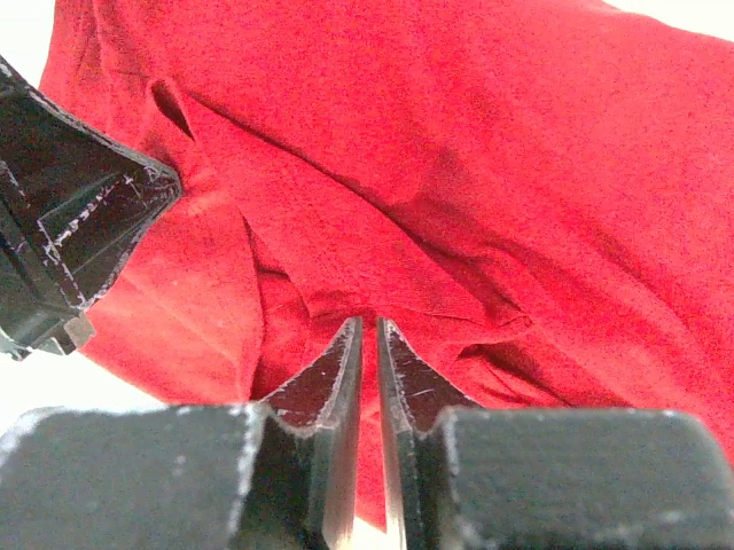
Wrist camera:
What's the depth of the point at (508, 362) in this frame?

About 184 mm.

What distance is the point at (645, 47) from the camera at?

About 155 mm.

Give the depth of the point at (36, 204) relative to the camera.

About 135 mm.

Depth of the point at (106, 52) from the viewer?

About 201 mm.

